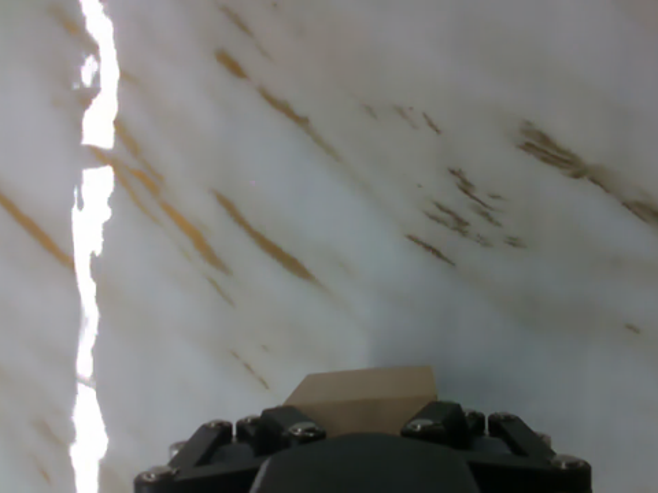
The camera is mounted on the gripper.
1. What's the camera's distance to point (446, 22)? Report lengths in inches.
11.9 inches
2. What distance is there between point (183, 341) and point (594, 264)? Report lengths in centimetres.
21.8 centimetres
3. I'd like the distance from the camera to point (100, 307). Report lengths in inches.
13.7 inches
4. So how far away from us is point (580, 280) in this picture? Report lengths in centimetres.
30.1 centimetres
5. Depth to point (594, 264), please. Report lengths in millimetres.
299 millimetres
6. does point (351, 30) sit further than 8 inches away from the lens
yes
